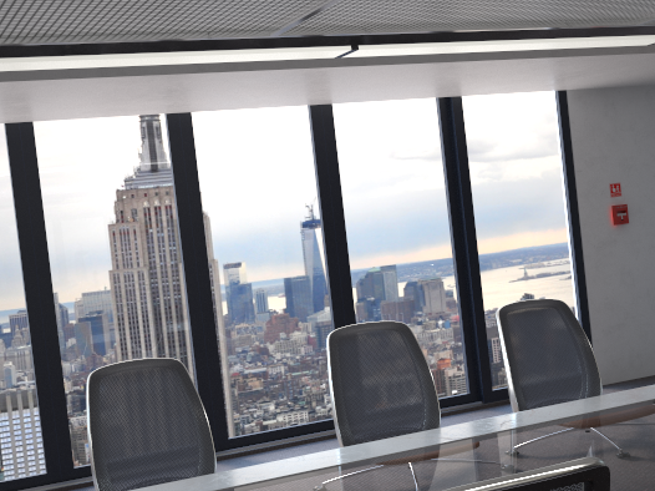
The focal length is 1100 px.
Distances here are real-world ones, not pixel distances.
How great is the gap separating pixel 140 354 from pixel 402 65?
2880 millimetres

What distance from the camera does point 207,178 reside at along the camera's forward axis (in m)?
8.21

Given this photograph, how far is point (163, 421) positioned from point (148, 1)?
178cm

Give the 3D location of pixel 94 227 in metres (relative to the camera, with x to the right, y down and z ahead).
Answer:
(-1.66, -0.13, 7.85)

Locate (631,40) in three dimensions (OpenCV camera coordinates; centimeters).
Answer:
(168, -113, 611)

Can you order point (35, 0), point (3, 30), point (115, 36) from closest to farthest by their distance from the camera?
point (35, 0) < point (3, 30) < point (115, 36)

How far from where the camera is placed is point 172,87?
6.61 m

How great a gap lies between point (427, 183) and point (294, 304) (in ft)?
5.00

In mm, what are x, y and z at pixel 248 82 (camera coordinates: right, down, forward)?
(-482, -990, 6755)

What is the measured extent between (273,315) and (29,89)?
298 cm

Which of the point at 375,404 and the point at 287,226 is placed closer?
the point at 375,404

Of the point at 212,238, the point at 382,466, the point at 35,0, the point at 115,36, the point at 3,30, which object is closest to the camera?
the point at 35,0

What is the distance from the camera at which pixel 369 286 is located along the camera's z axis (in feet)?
28.6

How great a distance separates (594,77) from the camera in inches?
339

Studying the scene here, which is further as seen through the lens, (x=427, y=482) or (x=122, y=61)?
(x=122, y=61)

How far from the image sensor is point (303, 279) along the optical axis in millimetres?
8502

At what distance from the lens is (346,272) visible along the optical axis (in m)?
8.64

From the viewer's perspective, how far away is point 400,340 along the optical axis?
16.1 feet

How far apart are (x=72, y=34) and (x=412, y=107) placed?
5.61 m

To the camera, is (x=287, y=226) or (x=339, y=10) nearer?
(x=339, y=10)

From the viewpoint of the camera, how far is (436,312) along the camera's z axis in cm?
898

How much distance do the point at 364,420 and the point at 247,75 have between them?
98.8 inches

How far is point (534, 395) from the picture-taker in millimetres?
4984
